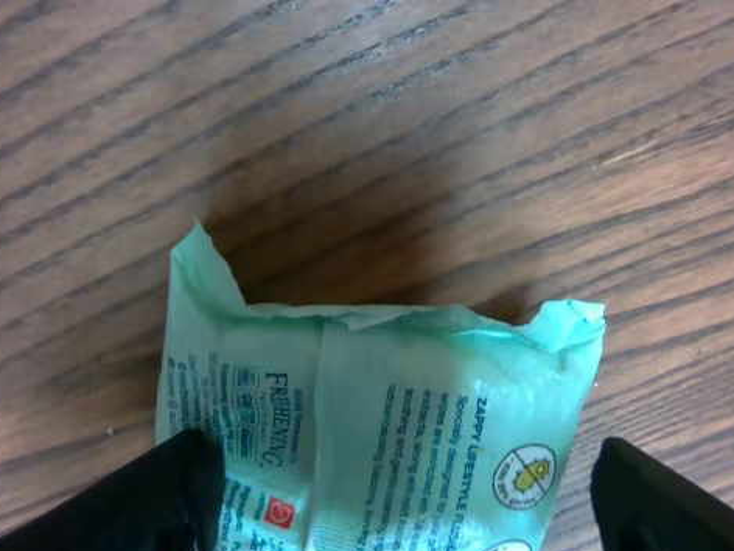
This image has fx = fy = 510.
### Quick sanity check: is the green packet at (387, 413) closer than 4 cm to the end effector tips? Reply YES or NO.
YES

